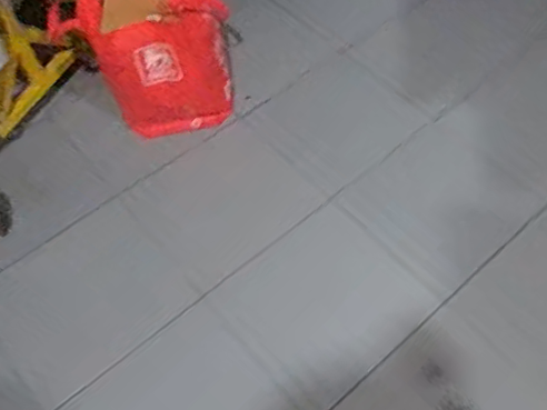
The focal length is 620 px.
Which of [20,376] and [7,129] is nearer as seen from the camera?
[20,376]

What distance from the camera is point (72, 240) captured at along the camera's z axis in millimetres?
1764

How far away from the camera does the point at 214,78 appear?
1.86 m

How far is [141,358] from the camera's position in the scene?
5.053 ft

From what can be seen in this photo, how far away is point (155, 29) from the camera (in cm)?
177.1

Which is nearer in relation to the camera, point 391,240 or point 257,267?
point 257,267

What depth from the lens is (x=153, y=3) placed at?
1738 millimetres

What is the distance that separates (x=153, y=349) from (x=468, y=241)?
0.94 metres

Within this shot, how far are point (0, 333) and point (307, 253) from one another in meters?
0.77

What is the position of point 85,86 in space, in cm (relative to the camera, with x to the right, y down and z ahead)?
(-54.4, -35.6, 192.7)

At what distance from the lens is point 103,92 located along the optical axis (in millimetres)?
1903

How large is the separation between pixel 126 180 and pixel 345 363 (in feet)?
2.64

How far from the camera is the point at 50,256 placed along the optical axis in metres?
1.73

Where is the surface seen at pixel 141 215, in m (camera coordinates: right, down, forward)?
(-0.362, 0.025, 1.848)

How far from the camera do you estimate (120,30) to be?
1.76m

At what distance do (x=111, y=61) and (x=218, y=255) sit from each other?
0.62 meters

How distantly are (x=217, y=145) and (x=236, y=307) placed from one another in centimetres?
52.7

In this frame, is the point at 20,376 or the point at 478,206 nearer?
the point at 20,376

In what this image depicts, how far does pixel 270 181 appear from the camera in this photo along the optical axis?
1.95 metres

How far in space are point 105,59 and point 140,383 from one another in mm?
906

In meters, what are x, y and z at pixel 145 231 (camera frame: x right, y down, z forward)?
(-0.353, 0.072, 1.851)
